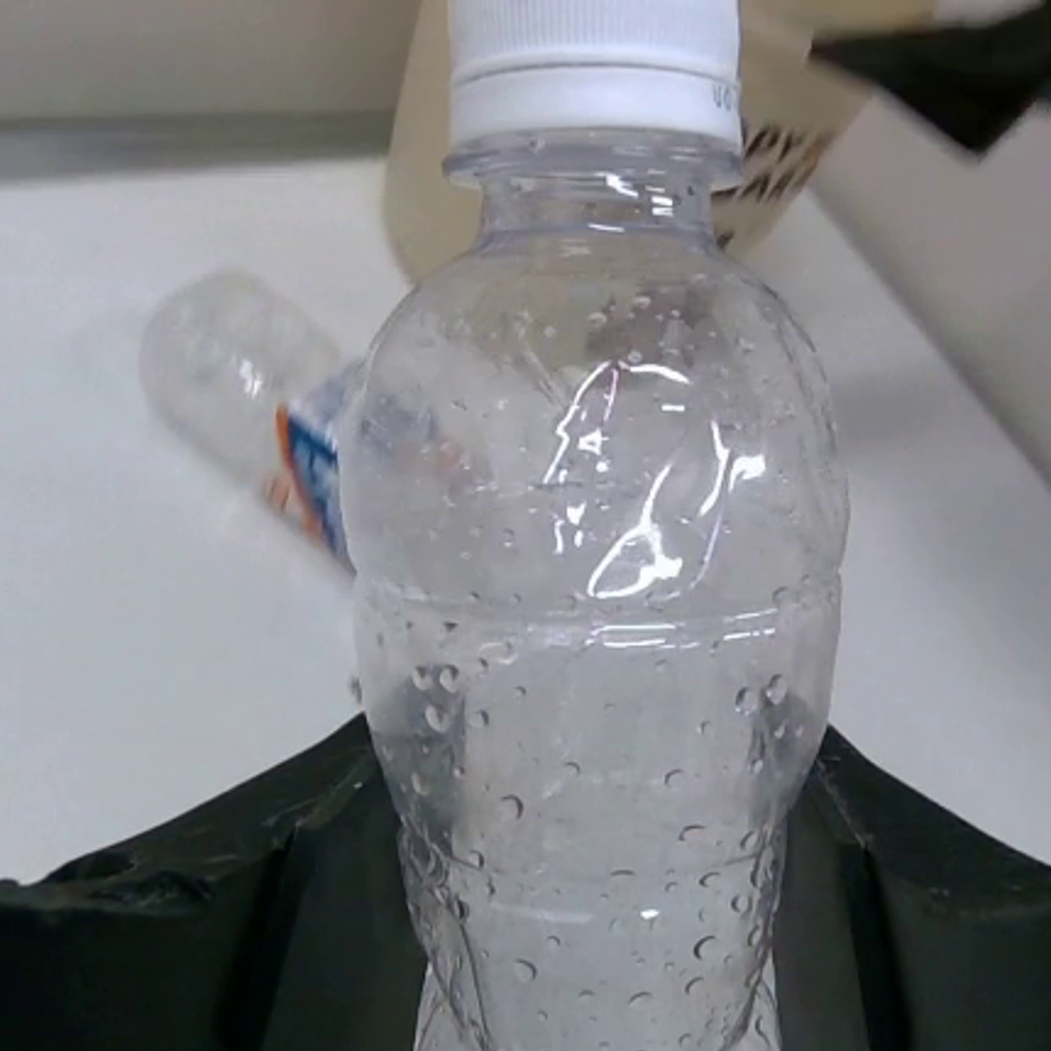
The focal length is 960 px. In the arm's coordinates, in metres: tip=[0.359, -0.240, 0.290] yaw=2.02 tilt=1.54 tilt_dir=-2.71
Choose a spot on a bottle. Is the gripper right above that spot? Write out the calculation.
Bottle: at (240, 372)
Going straight down, the gripper lands at: (303, 1044)
Offset right in the picture ≈ -0.090 m
Offset up in the picture ≈ 0.237 m
Picture right, in the arm's axes = (cos(yaw), sin(yaw)) = (cos(2.02), sin(2.02)) = (-0.434, 0.901)
Picture up, in the arm's axes = (-sin(yaw), cos(yaw)) = (-0.901, -0.434)
Move = offset right * picture right + offset up * picture up = -0.090 * (-0.434, 0.901) + 0.237 * (-0.901, -0.434) = (-0.174, -0.184) m
Goal = tip + move = (0.359, -0.240) + (-0.174, -0.184) = (0.185, -0.424) m
Distance to move = sqrt((-0.174)^2 + (-0.184)^2) = 0.253 m
Lined up (within 0.02 m)? 0.253 >= 0.02, so no
